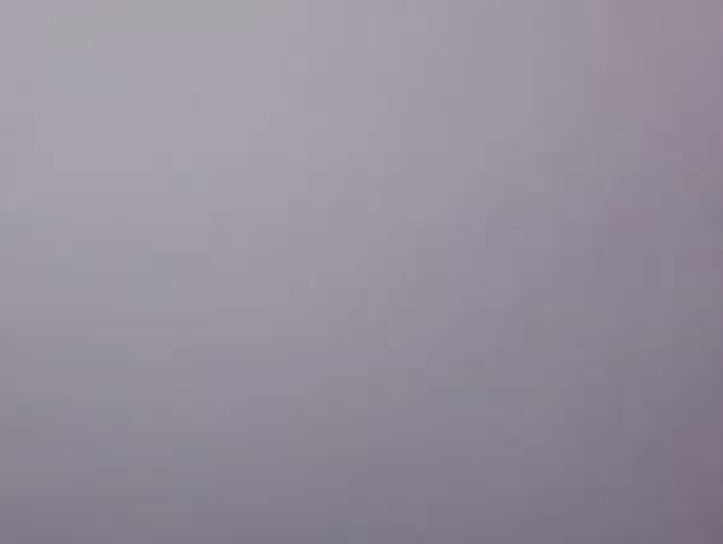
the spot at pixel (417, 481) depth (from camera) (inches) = 33.6
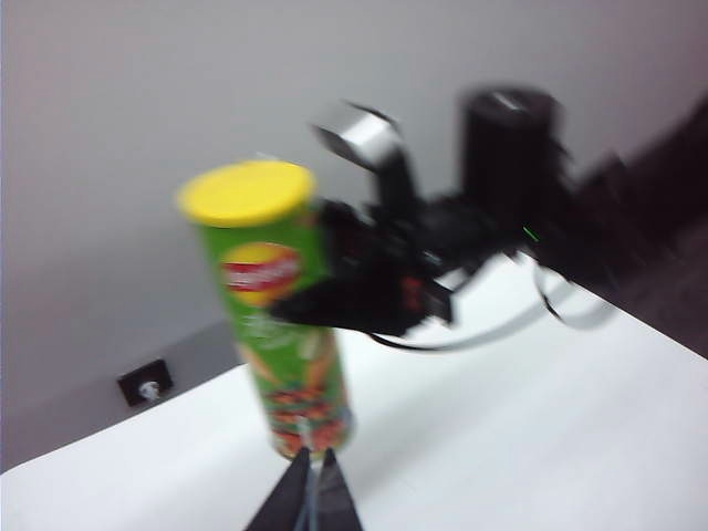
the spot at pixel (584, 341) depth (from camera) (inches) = 24.0
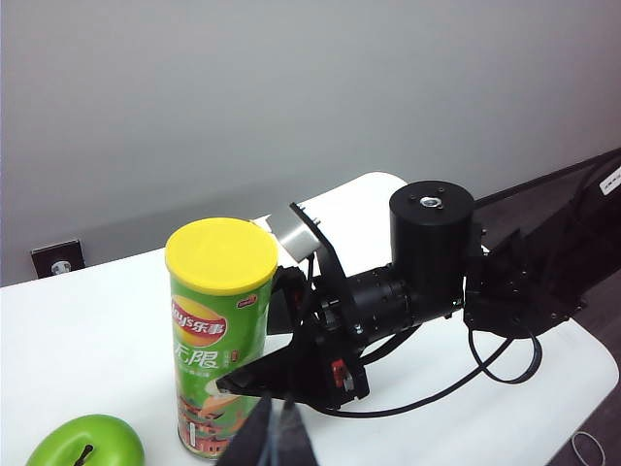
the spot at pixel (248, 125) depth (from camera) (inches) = 36.6
